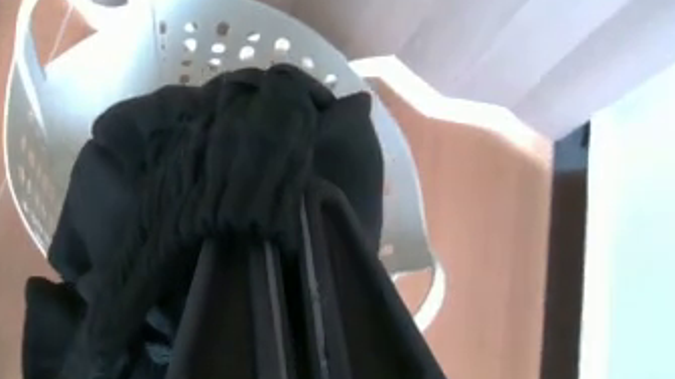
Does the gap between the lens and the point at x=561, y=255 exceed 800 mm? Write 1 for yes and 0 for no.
1

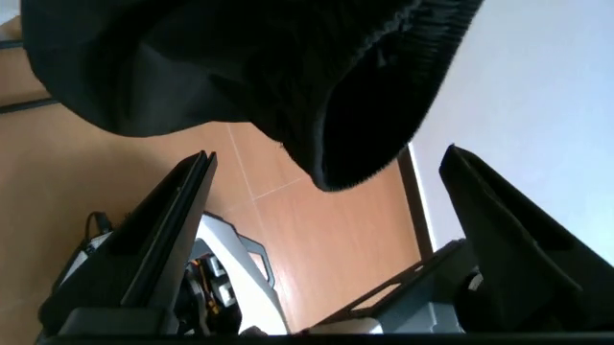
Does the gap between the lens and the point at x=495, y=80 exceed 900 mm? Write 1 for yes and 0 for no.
1

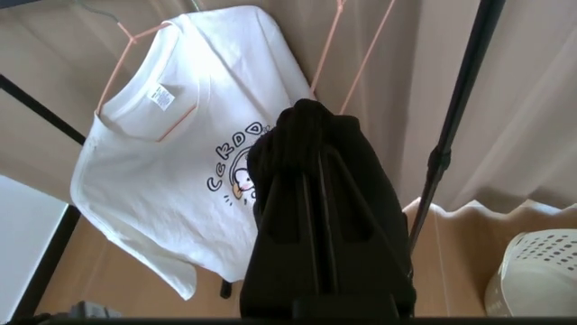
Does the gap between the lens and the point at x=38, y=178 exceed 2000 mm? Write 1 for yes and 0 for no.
0

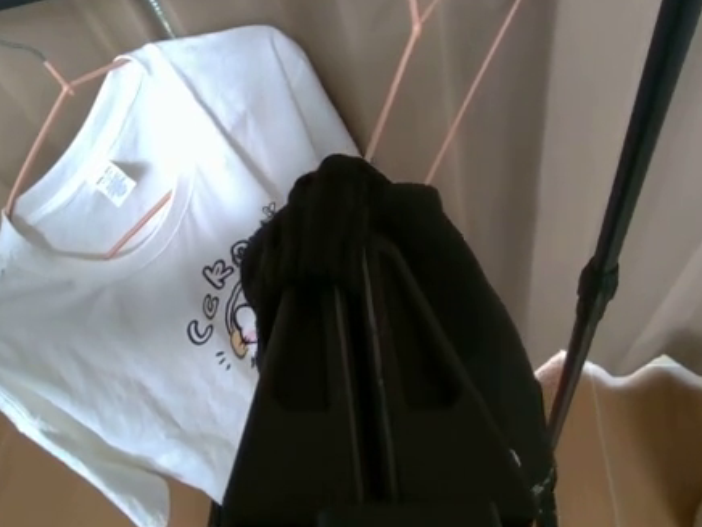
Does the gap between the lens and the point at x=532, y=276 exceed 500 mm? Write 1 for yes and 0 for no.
1

